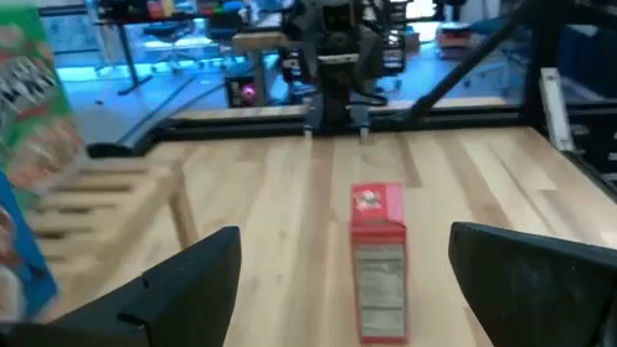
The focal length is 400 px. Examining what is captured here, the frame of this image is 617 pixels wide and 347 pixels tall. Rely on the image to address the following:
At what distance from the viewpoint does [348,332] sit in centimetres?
36.8

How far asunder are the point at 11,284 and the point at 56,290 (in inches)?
1.09

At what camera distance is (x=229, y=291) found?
9.5cm

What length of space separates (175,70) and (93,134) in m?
1.538

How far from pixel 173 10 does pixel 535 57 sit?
420.2cm

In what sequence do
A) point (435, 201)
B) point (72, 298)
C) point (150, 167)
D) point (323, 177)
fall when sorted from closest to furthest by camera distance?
point (72, 298) < point (150, 167) < point (435, 201) < point (323, 177)

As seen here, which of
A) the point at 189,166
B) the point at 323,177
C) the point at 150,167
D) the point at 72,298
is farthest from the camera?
the point at 189,166

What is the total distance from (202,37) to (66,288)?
187.90 inches

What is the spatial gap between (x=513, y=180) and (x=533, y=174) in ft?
0.128

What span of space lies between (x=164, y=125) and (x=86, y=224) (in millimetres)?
654

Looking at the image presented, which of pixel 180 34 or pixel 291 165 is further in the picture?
pixel 180 34

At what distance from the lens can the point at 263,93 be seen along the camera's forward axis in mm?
2378

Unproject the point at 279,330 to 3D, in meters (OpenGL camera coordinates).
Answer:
(-0.027, -0.147, -0.376)

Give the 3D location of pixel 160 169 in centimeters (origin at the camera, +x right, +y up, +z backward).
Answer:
(-11.3, 0.3, -30.7)

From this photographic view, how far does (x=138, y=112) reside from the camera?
4.035 meters

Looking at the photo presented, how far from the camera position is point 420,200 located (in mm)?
559

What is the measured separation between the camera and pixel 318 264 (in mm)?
455

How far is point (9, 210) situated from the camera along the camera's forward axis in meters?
0.161

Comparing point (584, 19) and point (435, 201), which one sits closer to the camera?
point (435, 201)

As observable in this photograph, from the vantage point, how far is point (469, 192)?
0.570m

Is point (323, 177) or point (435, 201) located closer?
point (435, 201)

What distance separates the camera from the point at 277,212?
55.7 centimetres

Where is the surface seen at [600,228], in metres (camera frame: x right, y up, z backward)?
(0.349, -0.066, -0.477)
